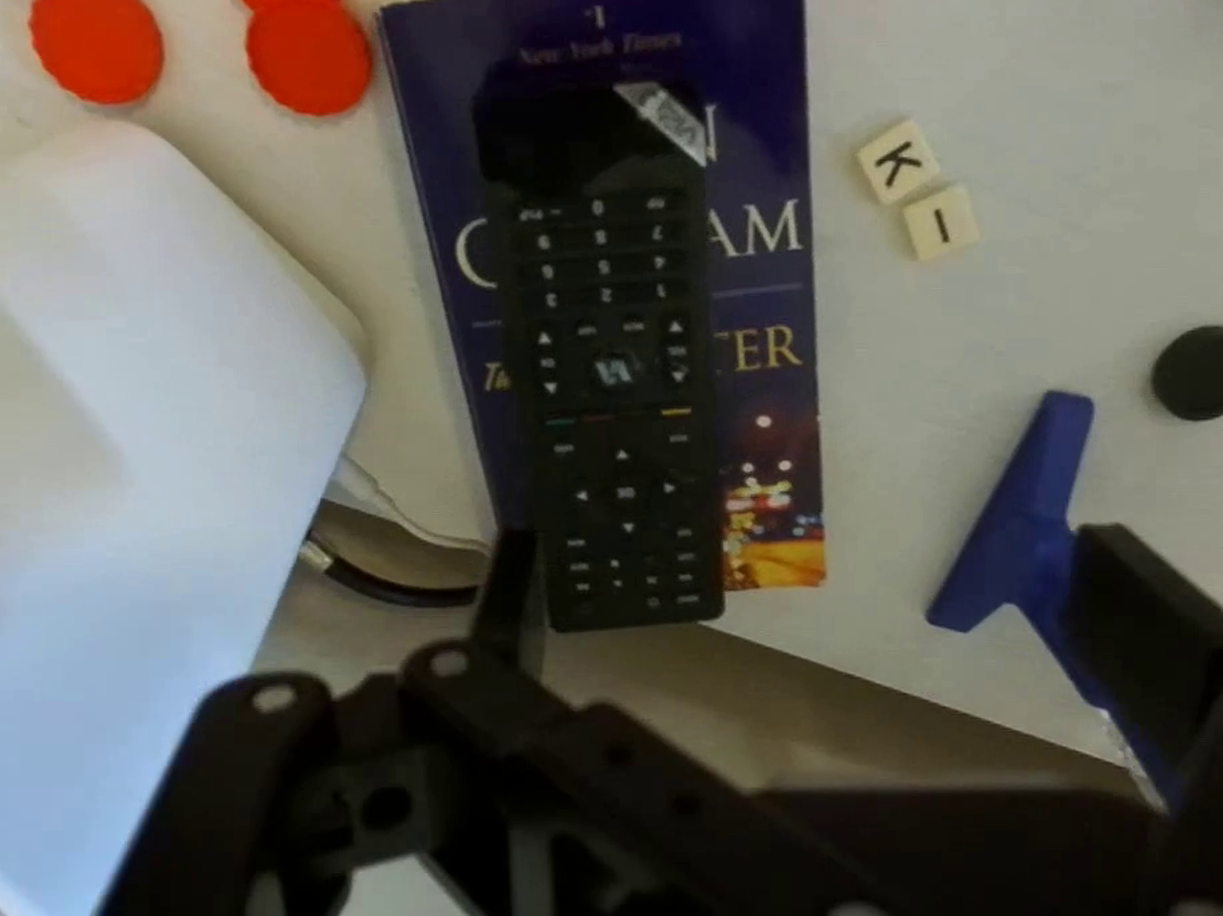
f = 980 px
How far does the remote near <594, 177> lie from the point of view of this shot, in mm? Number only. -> 234
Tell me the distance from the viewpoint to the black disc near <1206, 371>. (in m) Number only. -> 0.320
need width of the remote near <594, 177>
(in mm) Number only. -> 53
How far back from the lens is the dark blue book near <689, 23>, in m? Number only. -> 0.242
